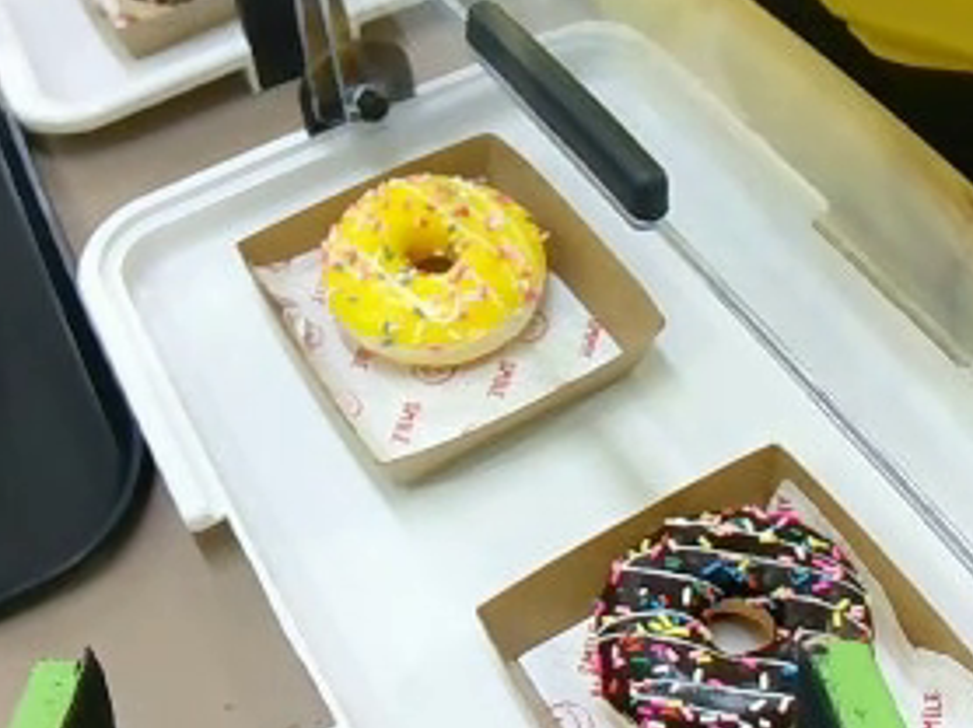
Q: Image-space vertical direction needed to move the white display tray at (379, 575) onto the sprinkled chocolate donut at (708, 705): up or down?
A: down
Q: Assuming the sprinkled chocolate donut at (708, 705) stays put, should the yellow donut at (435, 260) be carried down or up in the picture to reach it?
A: down
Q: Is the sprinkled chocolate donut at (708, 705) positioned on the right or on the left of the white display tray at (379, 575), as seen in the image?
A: right
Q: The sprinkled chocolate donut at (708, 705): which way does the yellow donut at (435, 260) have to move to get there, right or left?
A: right
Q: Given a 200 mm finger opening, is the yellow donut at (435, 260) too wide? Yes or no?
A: no
